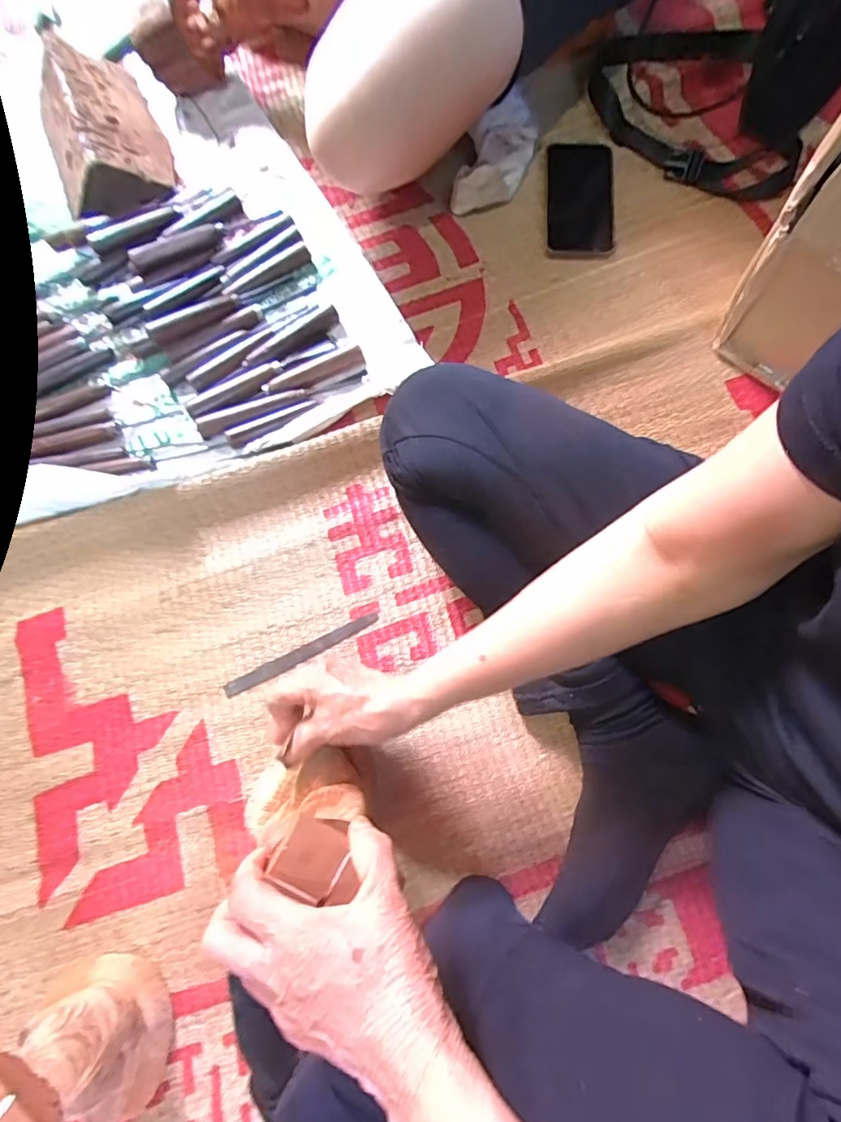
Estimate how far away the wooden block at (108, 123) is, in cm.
60.0
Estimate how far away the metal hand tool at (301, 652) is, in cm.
51.4
